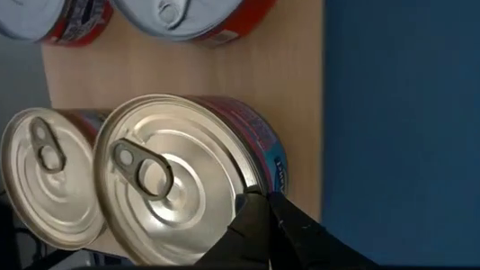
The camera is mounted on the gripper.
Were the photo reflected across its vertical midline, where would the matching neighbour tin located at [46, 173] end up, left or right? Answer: right
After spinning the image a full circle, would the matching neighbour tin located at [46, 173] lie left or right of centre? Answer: left
